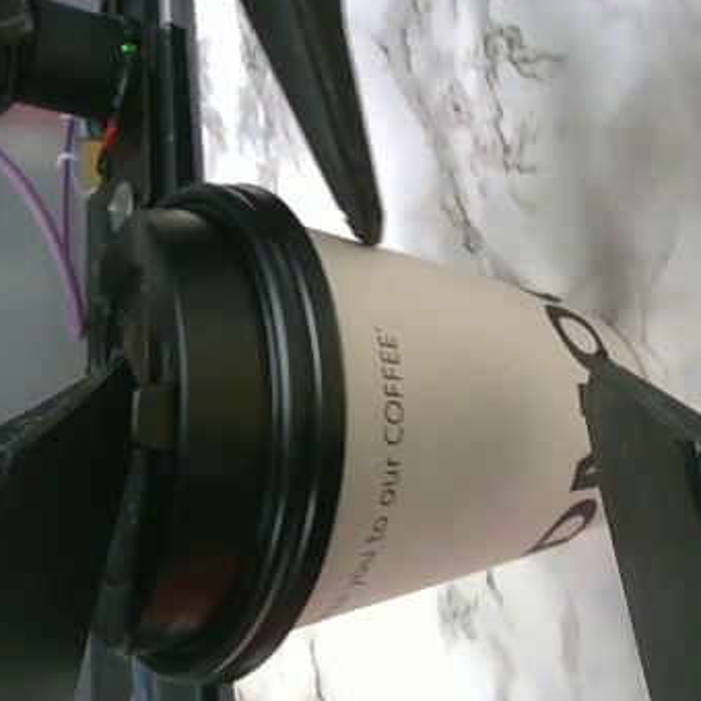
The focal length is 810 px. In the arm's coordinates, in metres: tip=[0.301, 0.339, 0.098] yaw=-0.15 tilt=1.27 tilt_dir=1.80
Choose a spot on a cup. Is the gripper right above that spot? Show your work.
Cup: pixel (361, 436)
Spot straight below the gripper: (360, 387)
Offset right in the image ≈ 0.012 m
Offset up in the image ≈ -0.009 m
Image right, in the arm's axes = (cos(yaw), sin(yaw)) = (cos(-0.15), sin(-0.15)) = (0.989, -0.149)
Image up, in the arm's axes = (-sin(yaw), cos(yaw)) = (0.149, 0.989)
Move = offset right × image right + offset up × image up = 0.012 × (0.989, -0.149) + (-0.009) × (0.149, 0.989) = (0.011, -0.011) m
Goal = tip + move = (0.301, 0.339) + (0.011, -0.011) = (0.312, 0.328) m
Length of the move = √(0.011² + (-0.011)²) = 0.016 m
Lined up (within 0.02 m)? 0.016 < 0.02, so yes
